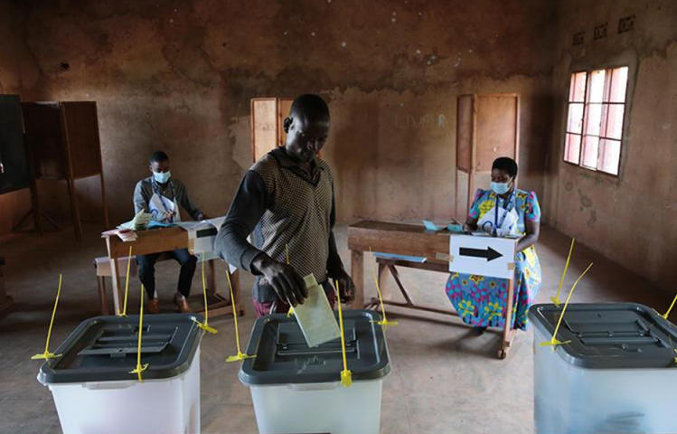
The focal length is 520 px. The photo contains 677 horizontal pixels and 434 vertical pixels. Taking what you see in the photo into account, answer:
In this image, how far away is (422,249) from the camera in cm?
342

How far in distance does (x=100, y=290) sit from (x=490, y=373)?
115 inches

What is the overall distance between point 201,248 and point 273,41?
3.69 meters

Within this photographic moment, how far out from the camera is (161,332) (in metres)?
1.58

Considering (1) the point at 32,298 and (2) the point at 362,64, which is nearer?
(1) the point at 32,298

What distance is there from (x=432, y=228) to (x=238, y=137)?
415cm

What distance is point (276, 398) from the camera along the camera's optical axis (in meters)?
1.33

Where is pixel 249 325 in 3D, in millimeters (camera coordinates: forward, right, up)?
(3992, -681, -830)

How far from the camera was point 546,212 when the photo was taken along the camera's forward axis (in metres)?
6.95

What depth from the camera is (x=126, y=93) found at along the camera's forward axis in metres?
6.84

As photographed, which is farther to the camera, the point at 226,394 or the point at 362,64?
the point at 362,64

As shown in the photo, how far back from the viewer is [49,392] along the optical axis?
3.01 m

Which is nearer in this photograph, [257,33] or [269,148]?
[269,148]

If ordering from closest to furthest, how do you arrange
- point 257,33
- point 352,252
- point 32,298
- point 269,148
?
point 352,252, point 32,298, point 269,148, point 257,33

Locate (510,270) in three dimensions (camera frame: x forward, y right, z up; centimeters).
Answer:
(318, 105, -33)

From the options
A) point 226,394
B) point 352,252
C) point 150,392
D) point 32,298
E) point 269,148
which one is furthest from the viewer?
point 269,148

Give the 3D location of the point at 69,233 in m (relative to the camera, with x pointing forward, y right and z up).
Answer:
(6.70, -3.47, -0.22)

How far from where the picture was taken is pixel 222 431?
2656mm

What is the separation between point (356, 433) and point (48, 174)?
6342 millimetres

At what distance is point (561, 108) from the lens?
6.53m

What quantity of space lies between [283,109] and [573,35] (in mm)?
3540

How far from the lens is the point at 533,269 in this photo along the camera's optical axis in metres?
3.54

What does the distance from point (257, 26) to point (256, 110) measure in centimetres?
154
